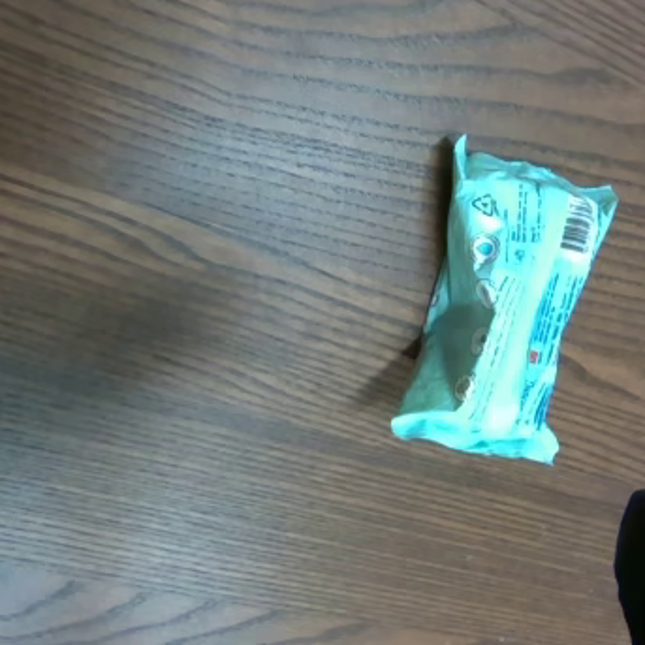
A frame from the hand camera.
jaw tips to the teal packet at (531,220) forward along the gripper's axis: 16.1 centimetres.
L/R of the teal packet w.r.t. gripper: Right.
